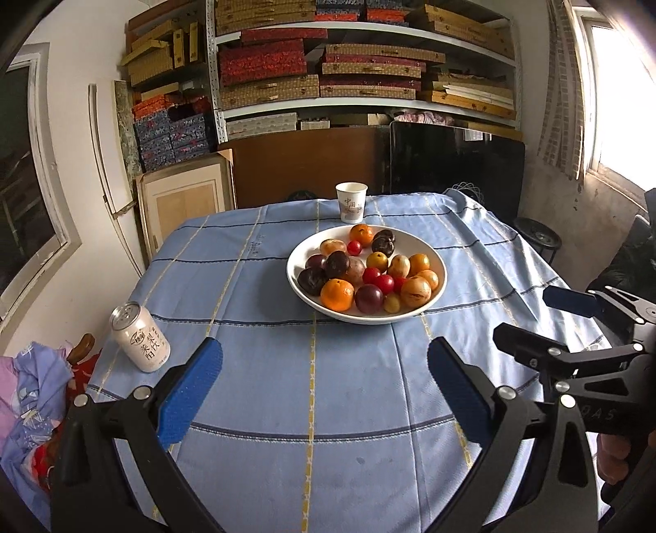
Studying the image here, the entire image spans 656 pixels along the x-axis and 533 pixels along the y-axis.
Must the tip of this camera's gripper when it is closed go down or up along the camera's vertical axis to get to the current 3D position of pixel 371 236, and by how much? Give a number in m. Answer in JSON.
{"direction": "up", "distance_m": 0.099}

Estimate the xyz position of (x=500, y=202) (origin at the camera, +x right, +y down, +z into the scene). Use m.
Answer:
(1.155, -0.444, 1.317)

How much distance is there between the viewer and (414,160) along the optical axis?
121.2 cm

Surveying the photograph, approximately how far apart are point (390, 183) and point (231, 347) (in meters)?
1.245

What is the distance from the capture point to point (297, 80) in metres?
1.033

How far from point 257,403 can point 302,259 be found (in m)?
0.257

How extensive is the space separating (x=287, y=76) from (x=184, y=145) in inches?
29.09

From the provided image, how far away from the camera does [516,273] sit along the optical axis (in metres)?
0.401

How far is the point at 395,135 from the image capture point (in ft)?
3.744

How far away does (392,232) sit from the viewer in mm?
488

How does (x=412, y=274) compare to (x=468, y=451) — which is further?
(x=412, y=274)

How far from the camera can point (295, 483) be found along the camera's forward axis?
0.579ft

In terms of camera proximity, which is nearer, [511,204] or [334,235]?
[334,235]

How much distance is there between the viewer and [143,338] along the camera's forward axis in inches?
9.91

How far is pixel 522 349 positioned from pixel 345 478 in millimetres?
195

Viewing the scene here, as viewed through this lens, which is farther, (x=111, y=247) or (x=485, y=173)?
(x=485, y=173)

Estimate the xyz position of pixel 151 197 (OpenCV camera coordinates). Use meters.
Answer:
(-1.042, -0.441, 1.217)

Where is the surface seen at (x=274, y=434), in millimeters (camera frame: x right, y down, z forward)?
(-53, 173, 223)

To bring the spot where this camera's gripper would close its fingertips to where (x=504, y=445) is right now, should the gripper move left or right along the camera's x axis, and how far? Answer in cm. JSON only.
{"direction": "right", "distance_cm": 4.8}

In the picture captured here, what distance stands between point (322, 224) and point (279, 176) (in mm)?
868

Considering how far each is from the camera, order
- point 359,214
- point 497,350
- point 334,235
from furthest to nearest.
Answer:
point 359,214, point 334,235, point 497,350

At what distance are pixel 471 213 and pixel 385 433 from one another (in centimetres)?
60.1

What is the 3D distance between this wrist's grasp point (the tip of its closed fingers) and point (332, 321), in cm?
22.5

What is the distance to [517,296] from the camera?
1.115 ft

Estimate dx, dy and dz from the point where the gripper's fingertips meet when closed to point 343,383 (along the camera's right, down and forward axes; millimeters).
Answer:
(22, 96, 141)

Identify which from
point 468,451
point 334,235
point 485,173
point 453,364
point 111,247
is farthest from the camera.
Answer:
point 485,173

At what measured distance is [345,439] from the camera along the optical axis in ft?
0.710
